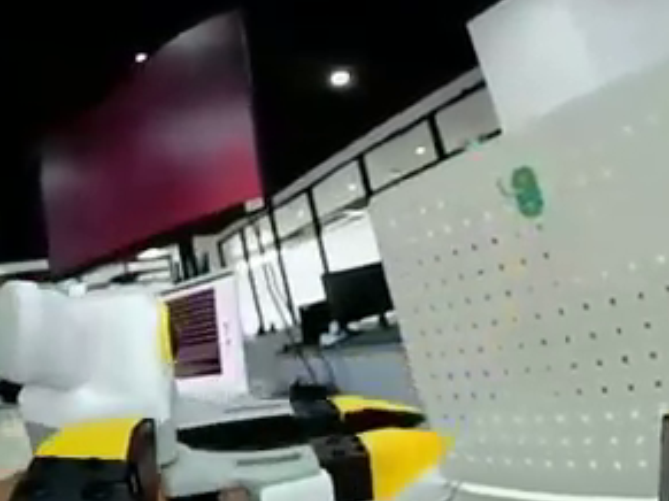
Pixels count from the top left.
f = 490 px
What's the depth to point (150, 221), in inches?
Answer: 31.5 in
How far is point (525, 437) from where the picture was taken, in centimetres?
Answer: 43.9 cm
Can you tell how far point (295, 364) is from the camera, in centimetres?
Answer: 293.7 cm
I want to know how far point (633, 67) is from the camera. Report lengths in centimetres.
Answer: 222.3 cm
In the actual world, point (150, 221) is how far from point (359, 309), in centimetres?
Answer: 228.1 cm
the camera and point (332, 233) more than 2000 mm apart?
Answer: Yes
